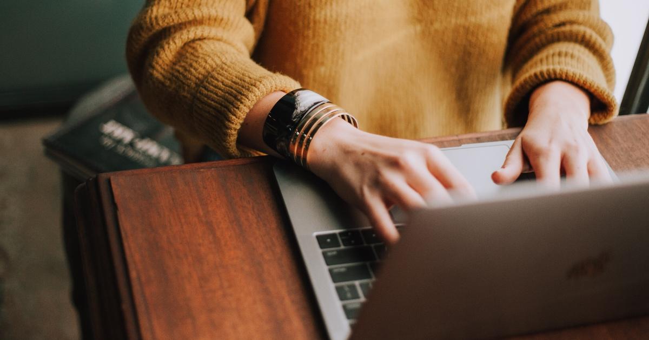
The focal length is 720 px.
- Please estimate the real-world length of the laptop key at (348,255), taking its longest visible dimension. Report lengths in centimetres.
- 4.0 cm
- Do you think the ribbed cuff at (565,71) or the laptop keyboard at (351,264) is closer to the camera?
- the laptop keyboard
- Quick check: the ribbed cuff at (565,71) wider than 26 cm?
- no
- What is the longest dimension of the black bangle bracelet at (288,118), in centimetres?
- 6.4 cm
